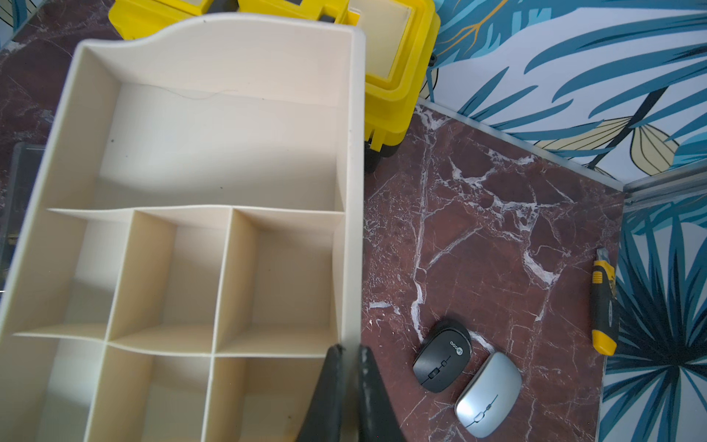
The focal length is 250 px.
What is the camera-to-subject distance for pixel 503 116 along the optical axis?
45.9cm

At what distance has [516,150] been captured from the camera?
459 millimetres

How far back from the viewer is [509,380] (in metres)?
0.36

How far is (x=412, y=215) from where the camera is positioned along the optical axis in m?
0.42

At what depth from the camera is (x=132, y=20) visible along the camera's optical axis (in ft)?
0.89

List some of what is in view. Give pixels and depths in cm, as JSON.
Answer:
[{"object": "silver-grey mouse", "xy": [488, 394], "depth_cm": 35.0}, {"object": "black mouse", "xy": [442, 355], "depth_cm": 35.1}, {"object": "yellow-and-black utility knife", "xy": [604, 303], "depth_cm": 39.0}]

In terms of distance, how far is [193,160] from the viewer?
14.7 centimetres

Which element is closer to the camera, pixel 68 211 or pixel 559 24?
pixel 68 211

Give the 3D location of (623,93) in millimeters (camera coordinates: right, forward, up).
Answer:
(395, 353, 165)

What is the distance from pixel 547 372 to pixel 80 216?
560 mm

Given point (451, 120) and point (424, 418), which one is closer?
point (424, 418)

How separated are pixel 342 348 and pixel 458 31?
43.8 cm

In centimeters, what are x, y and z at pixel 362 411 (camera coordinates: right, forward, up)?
(0.4, 6.7, -4.9)

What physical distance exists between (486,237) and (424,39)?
0.988 feet

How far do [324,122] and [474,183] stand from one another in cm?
36.7

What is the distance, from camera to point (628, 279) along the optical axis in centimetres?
45.3

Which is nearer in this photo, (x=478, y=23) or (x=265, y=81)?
(x=265, y=81)

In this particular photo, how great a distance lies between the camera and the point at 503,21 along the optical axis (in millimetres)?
334
